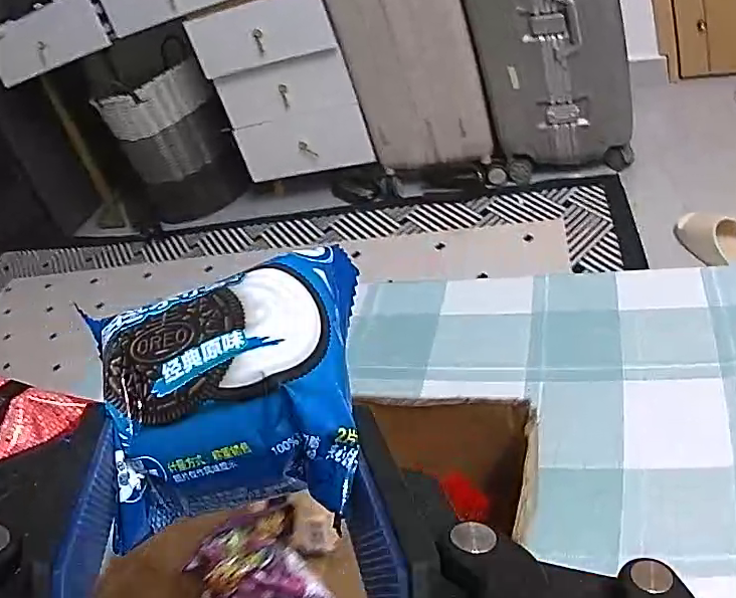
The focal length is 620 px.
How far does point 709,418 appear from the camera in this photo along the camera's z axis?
42.8cm

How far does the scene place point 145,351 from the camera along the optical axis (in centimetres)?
11.0

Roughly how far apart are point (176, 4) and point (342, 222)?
778 millimetres

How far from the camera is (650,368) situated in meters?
0.482

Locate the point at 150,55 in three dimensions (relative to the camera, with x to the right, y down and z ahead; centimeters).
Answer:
(-67.5, -78.9, 179.0)

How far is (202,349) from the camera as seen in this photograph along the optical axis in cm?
11.0

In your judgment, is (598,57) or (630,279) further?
(598,57)

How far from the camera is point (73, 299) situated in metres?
1.836

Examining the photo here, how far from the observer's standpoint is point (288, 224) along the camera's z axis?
71.05 inches

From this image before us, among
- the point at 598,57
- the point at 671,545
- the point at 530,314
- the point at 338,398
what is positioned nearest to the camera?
the point at 338,398

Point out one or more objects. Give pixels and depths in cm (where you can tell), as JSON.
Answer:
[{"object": "blue Oreo packet", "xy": [229, 382], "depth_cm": 10.7}, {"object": "purple packet", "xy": [259, 568]}]

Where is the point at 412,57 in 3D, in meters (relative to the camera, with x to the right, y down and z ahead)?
(0.137, -0.623, 1.535)

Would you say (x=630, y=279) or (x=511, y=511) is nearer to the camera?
(x=511, y=511)

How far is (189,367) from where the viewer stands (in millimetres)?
108

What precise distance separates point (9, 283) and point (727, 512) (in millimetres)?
2320

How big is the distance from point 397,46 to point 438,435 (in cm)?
135.8

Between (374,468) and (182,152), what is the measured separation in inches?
76.60

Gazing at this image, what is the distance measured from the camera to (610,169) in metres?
1.617
